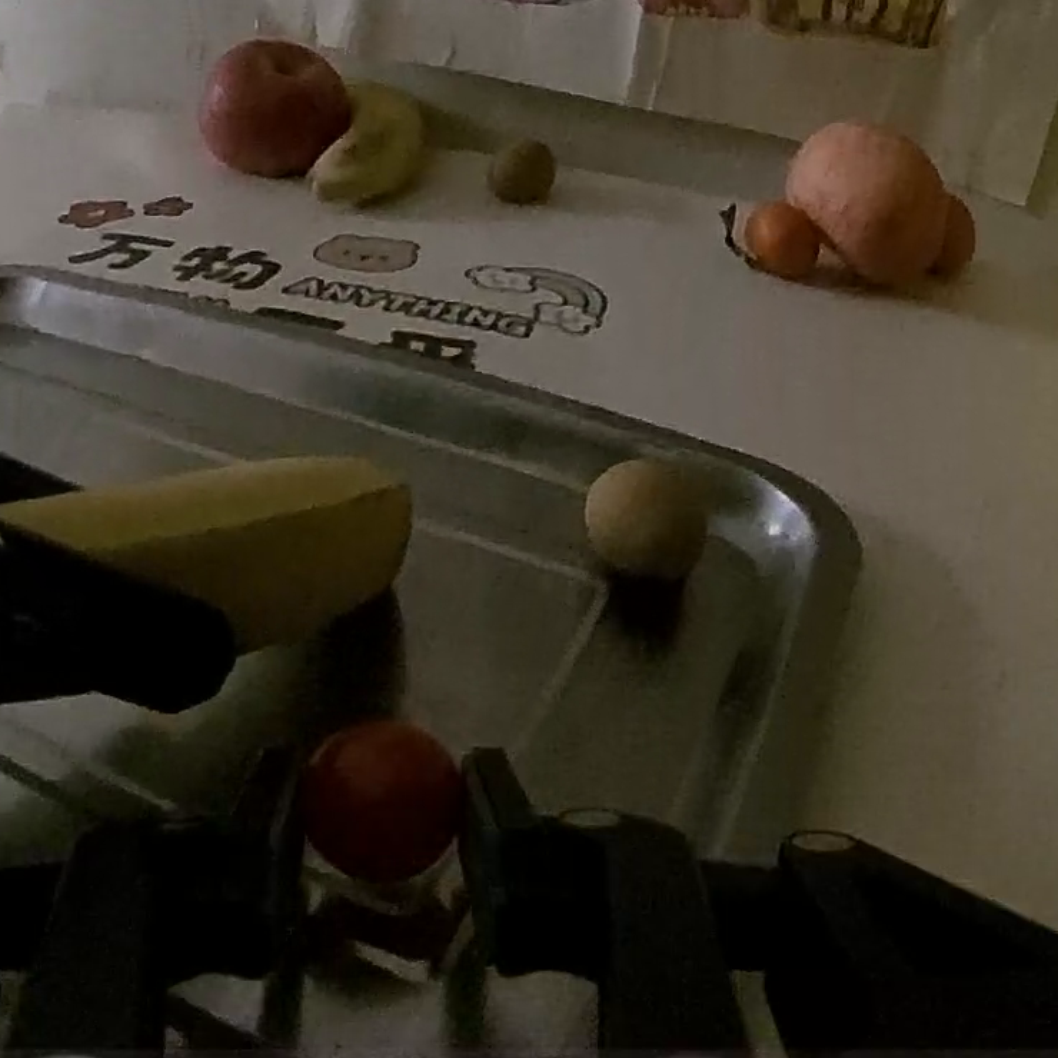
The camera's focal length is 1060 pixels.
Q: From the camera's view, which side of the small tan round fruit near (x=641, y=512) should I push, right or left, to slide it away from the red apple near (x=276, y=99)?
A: left
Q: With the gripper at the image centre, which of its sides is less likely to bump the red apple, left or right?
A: right
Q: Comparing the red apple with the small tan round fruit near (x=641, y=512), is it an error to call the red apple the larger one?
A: no
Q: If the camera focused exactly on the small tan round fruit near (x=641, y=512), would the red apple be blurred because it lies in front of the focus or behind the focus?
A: behind the focus
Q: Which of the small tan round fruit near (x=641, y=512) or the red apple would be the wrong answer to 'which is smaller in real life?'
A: the red apple
